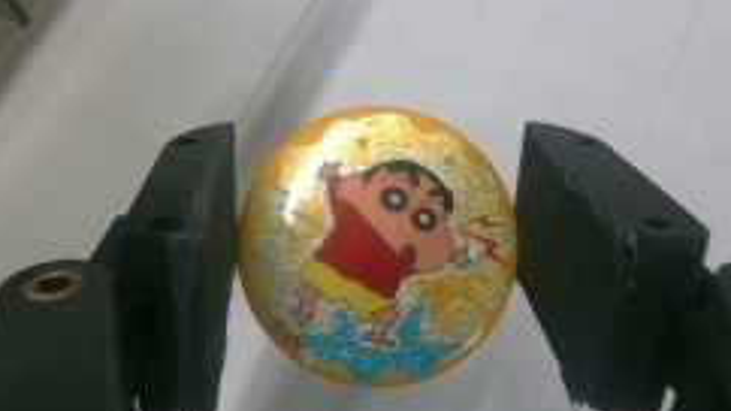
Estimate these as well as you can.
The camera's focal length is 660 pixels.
(1) the round cartoon badge how wide
a) 41 mm
b) 186 mm
c) 394 mm
d) 88 mm
Solution: a
(2) Tell me the distance from the viewpoint to the round cartoon badge.
a) 27 mm
b) 93 mm
c) 50 mm
Solution: b
